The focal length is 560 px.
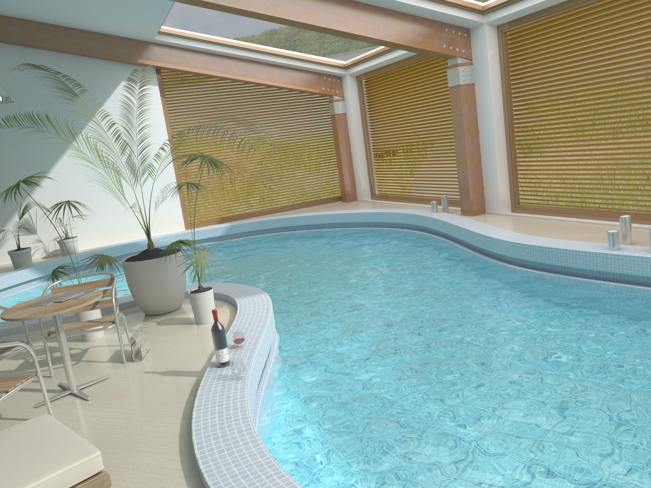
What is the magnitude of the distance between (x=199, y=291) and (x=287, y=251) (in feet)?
15.2

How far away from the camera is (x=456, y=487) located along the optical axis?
2.97 meters

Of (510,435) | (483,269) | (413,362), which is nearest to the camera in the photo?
(510,435)

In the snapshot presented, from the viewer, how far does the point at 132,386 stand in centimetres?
429

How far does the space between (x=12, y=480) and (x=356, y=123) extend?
12.2 metres

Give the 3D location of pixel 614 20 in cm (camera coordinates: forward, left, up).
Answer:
(736, -377, 292)

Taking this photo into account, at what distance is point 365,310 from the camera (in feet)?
20.2

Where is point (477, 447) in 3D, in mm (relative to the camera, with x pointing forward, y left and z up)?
(3309, -890, -1196)

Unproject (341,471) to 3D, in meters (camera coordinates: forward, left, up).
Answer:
(3.26, -0.09, -1.32)

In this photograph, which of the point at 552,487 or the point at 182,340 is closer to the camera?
the point at 552,487

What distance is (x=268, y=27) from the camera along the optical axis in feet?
62.8

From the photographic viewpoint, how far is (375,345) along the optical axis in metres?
5.12

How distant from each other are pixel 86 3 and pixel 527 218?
8171 millimetres

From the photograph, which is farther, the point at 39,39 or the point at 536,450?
the point at 39,39

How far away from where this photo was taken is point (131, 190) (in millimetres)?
12434

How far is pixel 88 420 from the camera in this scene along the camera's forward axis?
380cm

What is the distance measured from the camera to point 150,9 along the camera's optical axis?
964 centimetres

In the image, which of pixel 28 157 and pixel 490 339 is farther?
pixel 28 157

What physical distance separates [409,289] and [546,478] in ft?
12.7

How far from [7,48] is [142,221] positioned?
428 centimetres

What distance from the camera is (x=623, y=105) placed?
7.44 metres

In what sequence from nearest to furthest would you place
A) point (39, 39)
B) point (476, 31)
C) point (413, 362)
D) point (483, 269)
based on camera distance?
point (413, 362)
point (483, 269)
point (476, 31)
point (39, 39)

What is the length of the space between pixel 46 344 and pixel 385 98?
1002cm
